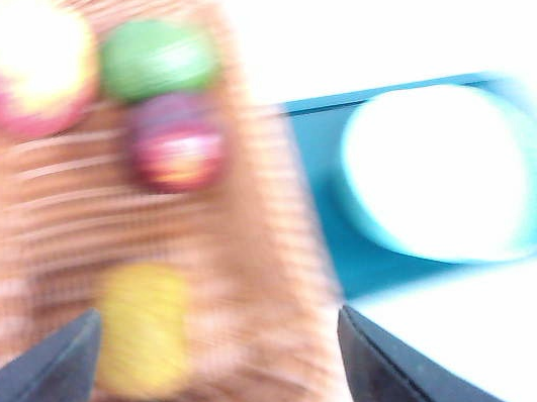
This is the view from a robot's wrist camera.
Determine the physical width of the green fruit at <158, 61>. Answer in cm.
4.7 centimetres

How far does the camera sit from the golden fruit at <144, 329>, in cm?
22.8 centimetres

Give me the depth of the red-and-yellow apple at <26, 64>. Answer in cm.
24.9 centimetres

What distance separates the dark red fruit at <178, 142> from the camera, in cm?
25.7 centimetres

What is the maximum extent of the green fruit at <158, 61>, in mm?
70 millimetres

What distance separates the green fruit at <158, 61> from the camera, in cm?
27.8 centimetres

